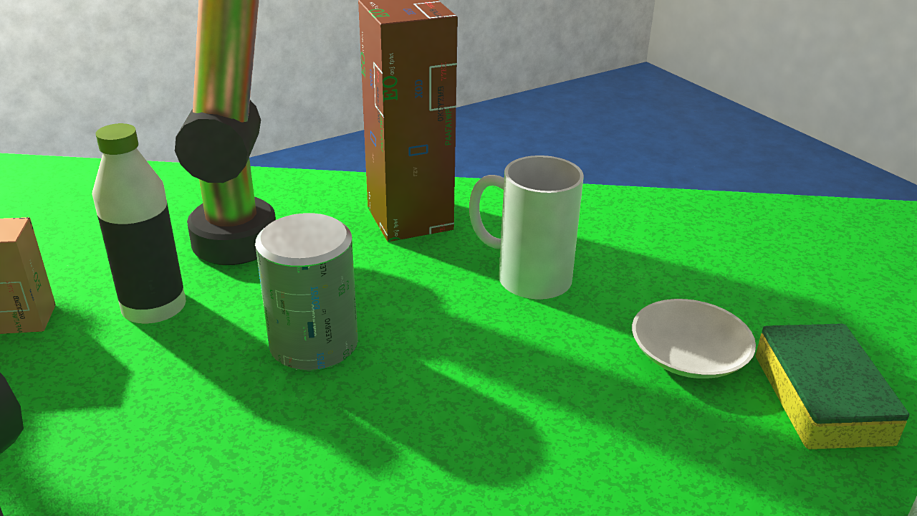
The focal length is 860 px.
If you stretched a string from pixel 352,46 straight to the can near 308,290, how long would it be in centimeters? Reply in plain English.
Measured point to point, pixel 352,46 and the can near 308,290 are 258.4 centimeters apart.
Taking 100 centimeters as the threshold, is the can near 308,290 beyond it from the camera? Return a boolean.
false
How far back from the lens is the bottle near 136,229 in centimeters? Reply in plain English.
From where the picture was taken, the bottle near 136,229 is about 70.1 centimeters away.
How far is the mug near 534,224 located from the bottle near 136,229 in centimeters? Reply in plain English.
Going straight from the mug near 534,224 to the bottle near 136,229 covers 33.1 centimeters.
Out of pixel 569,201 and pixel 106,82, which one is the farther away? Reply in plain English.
Of pixel 569,201 and pixel 106,82, the one farther from the camera is pixel 106,82.
